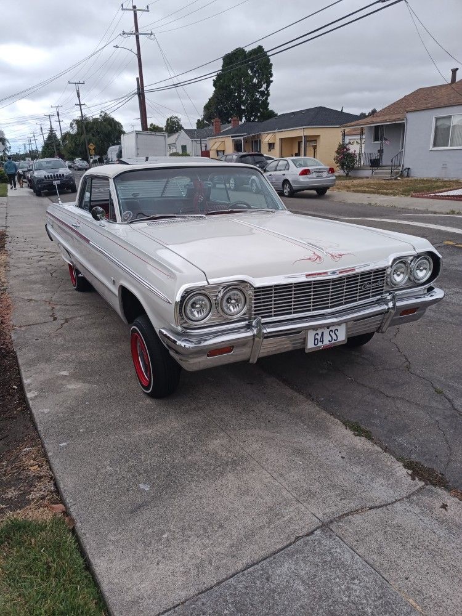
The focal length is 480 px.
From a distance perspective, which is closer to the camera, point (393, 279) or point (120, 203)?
point (393, 279)

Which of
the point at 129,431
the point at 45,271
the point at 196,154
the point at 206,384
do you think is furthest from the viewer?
the point at 196,154

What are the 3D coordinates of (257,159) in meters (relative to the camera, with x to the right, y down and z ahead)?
(1.14, -6.30, 20.30)

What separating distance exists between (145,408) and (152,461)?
664mm

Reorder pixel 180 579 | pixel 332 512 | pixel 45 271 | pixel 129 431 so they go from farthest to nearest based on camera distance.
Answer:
1. pixel 45 271
2. pixel 129 431
3. pixel 332 512
4. pixel 180 579

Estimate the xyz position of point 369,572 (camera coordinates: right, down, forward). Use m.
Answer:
(0.61, 1.17, 2.12)

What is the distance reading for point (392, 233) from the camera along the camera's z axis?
3.97 meters

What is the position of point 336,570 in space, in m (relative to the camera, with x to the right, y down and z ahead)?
(0.47, 1.17, 2.13)

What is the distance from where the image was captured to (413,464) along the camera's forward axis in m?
2.84

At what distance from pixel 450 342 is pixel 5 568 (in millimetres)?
4063

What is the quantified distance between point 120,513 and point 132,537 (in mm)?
194

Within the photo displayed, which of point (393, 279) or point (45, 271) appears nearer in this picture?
point (393, 279)

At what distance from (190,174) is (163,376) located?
210cm

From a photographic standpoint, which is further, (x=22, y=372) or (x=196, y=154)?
(x=196, y=154)

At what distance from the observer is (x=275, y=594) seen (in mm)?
2018

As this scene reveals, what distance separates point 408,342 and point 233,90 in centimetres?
6658

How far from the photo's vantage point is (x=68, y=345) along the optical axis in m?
4.70

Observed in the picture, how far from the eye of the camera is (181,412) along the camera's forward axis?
3467 mm

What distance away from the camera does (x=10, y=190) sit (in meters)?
25.4

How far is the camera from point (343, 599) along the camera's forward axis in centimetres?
199

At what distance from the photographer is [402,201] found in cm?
1473

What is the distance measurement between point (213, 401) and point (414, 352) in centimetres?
201

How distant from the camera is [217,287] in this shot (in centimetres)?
284
